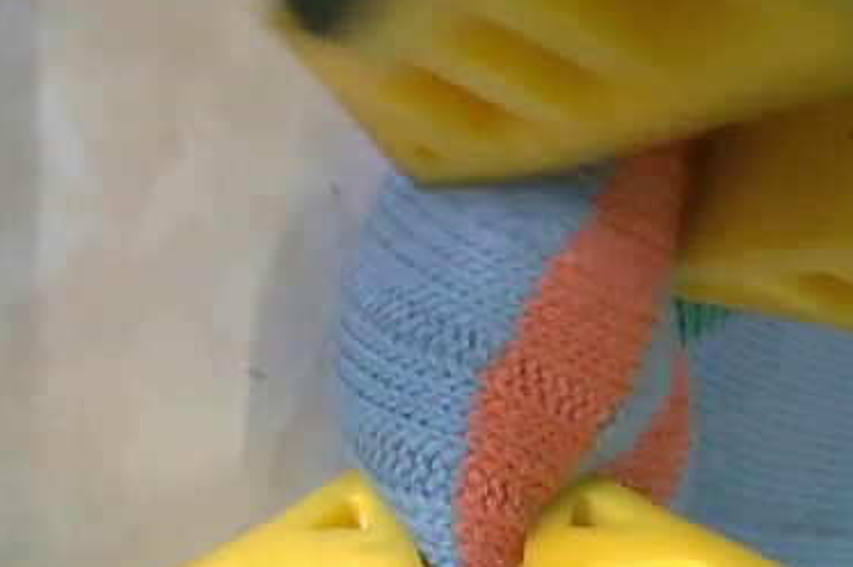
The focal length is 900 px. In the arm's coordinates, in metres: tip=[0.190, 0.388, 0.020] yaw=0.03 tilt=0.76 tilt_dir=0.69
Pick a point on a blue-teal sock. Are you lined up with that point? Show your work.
Blue-teal sock: pixel (433, 360)
Going straight down, the gripper lands at: (362, 486)
Error right in the picture: about -0.009 m (as if seen from straight overhead; perspective puts the point's pixel right of the landing spot)
Error up in the picture: about 0.020 m
Picture right, in the arm's axes = (cos(yaw), sin(yaw)) = (cos(0.03), sin(0.03)) = (1.000, 0.030)
Picture up, in the arm's axes = (-sin(yaw), cos(yaw)) = (-0.030, 1.000)
Move = error right * picture right + error up * picture up = -0.009 * (1.000, 0.030) + 0.020 * (-0.030, 1.000) = (-0.010, 0.020) m
New position = tip + move = (0.190, 0.388) + (-0.010, 0.020) = (0.180, 0.408) m
Distance to move = sqrt((-0.010)^2 + 0.020^2) = 0.022 m
Lined up (within 0.02 m)? 0.022 >= 0.02, so no
